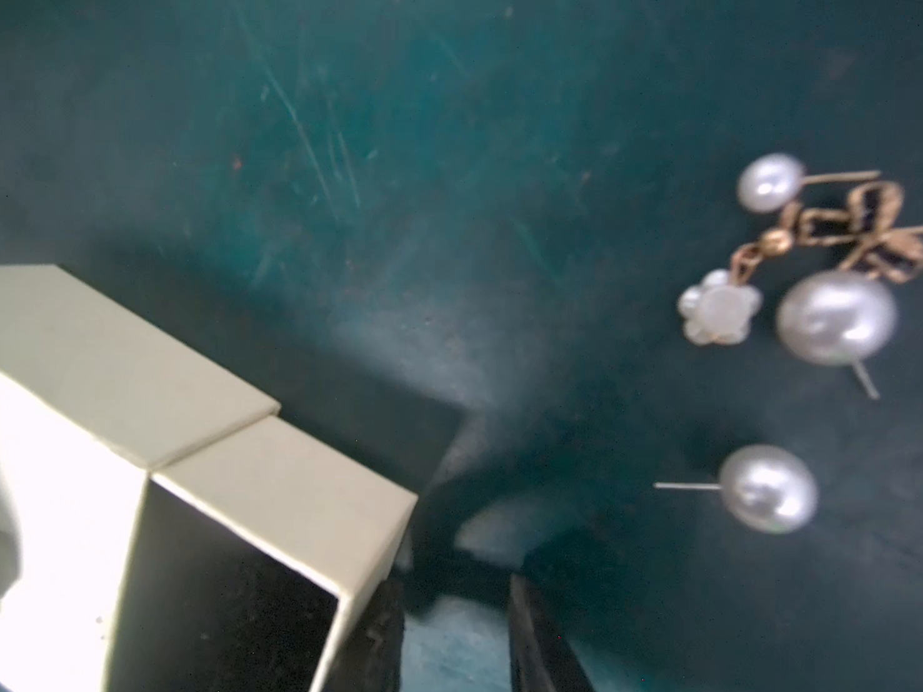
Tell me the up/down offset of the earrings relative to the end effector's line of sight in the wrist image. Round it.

up by 7 centimetres

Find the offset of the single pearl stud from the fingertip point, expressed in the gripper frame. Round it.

right by 6 centimetres, up by 4 centimetres, back by 1 centimetre

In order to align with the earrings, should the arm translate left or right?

right

